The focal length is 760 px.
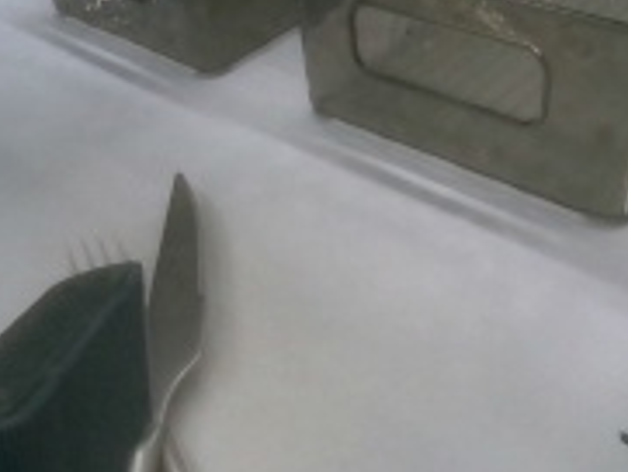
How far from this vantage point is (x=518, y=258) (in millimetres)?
261

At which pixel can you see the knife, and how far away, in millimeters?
[171,296], 250 millimeters

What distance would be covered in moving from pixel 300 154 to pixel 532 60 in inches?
4.17

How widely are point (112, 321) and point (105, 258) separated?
8.28 inches

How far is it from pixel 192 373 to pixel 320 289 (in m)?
0.05

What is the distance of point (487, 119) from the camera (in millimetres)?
273

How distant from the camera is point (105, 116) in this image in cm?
36.3

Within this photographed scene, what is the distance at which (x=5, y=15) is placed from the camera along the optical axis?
459mm

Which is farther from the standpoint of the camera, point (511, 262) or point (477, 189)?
point (477, 189)

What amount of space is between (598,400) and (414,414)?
5.3cm

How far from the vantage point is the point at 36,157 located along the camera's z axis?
34.3cm

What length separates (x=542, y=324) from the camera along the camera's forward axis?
9.36 inches

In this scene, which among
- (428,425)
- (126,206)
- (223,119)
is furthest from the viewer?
(223,119)

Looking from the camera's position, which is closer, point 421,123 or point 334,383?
point 334,383

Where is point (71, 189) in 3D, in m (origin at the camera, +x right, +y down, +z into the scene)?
(-0.102, -0.020, 0.322)

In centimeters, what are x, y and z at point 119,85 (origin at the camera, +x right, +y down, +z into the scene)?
(-9.7, -7.5, 38.2)

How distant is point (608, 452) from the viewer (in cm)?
20.2

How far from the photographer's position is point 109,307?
0.08 metres
